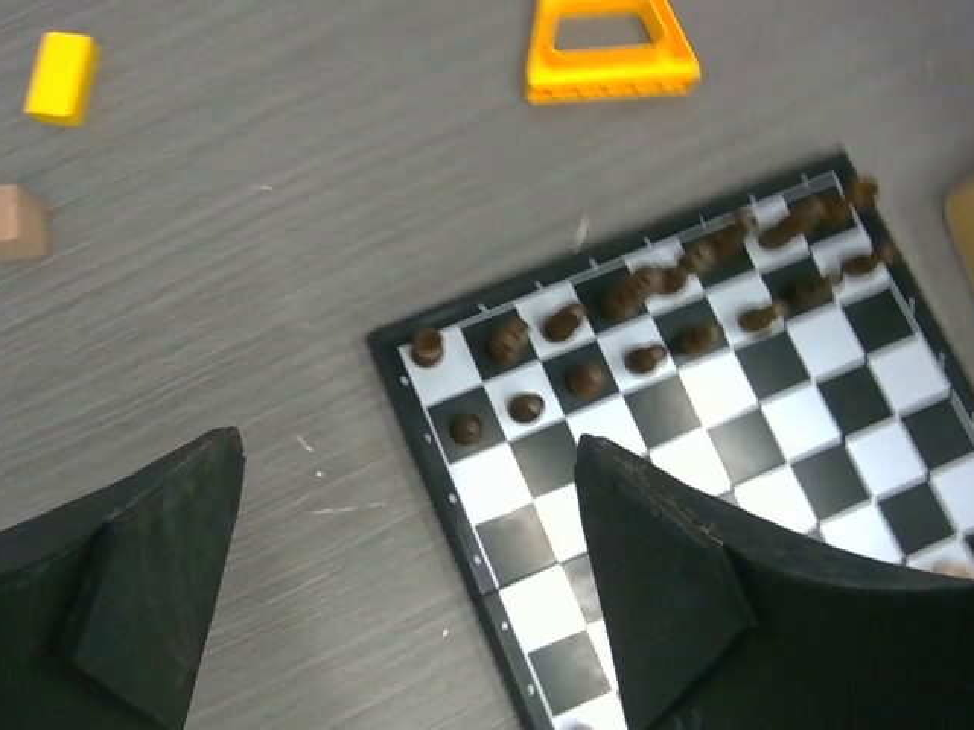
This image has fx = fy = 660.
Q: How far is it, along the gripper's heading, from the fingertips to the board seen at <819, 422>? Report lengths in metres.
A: 0.109 m.
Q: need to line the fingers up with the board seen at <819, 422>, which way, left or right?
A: Right.
